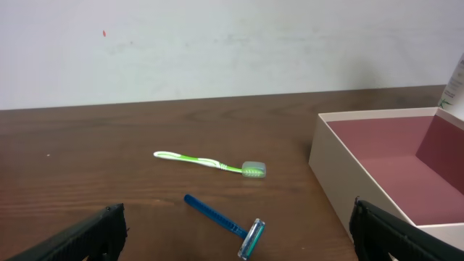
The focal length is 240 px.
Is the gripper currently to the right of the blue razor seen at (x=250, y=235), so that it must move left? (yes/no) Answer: No
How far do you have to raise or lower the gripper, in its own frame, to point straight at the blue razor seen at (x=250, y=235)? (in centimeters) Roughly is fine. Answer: 15 cm down
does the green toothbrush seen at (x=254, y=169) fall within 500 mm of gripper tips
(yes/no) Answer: Yes
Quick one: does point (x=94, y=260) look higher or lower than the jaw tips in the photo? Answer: Lower
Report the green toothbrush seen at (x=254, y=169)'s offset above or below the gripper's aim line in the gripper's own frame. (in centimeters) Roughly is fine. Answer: 14 cm down
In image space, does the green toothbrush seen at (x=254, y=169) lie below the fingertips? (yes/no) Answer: No
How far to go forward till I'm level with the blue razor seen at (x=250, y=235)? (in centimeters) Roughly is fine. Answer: Approximately 11 cm
